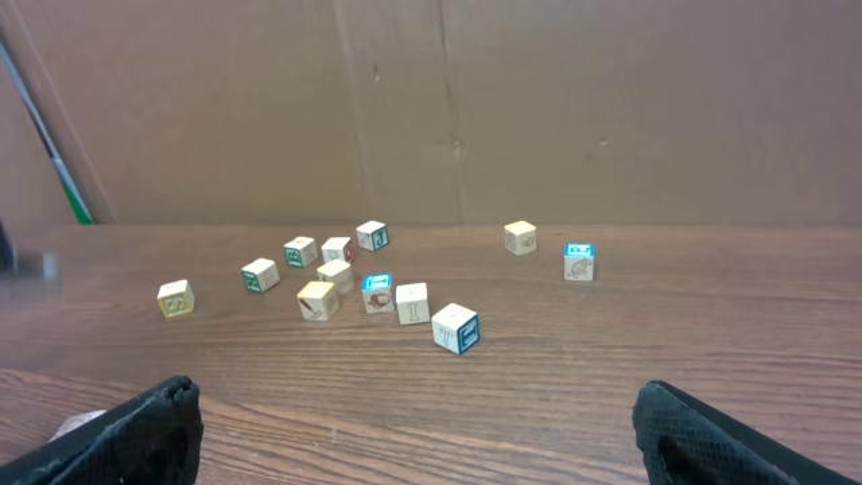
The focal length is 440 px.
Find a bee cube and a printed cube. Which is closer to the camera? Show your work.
Bee cube: pixel (579, 263), depth ≈ 46.5 cm
Printed cube: pixel (455, 318), depth ≈ 39.1 cm
Compare the depths: 39.1 < 46.5
Closer to the camera: printed cube
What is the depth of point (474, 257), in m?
0.552
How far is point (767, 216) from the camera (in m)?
0.532
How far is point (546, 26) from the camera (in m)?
0.510
